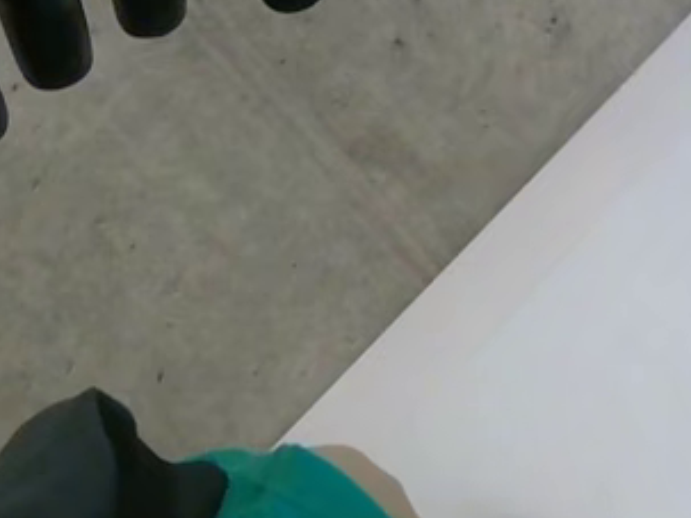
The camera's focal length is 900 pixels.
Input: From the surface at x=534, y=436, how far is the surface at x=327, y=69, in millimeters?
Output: 382 mm.
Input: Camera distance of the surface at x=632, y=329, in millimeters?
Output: 410 mm.
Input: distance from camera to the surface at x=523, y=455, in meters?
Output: 0.394 m.
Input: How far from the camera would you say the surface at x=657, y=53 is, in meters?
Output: 0.751 m.
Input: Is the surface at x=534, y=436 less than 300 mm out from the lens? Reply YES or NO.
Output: NO.
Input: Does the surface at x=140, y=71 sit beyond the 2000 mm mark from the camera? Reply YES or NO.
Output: NO.
